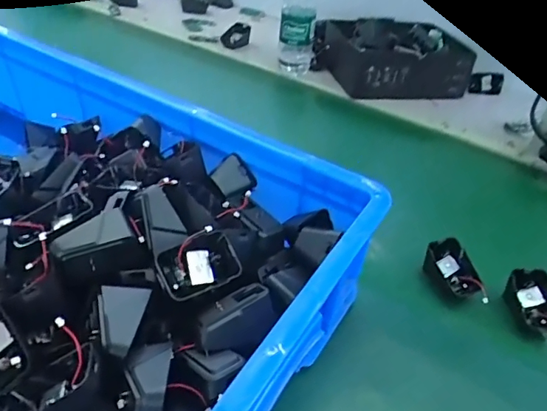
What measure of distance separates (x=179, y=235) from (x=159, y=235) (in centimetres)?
1.7

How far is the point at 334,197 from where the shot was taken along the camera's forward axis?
1.509 feet

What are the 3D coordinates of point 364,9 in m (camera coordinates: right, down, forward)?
(0.200, -0.431, 1.059)

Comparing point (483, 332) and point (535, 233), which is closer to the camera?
point (483, 332)

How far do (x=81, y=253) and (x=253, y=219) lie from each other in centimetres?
15.8

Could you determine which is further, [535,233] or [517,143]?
[517,143]

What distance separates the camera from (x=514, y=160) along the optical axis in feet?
2.755

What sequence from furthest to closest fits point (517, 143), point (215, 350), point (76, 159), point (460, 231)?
1. point (460, 231)
2. point (517, 143)
3. point (76, 159)
4. point (215, 350)

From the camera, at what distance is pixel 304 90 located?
1020 millimetres

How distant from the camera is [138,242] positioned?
41.9cm

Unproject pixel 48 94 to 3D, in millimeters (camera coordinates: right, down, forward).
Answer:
(-300, -148, 641)

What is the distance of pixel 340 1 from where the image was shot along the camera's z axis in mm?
1106

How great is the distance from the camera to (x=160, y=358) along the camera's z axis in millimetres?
334

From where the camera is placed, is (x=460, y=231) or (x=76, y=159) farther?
(x=460, y=231)

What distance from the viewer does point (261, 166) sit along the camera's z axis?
49.9 cm

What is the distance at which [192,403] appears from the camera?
0.334 meters

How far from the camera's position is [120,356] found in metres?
0.331

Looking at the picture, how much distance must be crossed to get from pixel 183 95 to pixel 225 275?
875mm

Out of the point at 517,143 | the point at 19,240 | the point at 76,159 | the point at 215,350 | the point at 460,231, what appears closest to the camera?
the point at 215,350

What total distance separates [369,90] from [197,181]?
0.531m

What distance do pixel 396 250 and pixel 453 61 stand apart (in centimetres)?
50.2

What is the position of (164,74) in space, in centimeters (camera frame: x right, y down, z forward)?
(-26.8, -32.3, 118.4)

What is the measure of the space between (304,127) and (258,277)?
27.44 inches
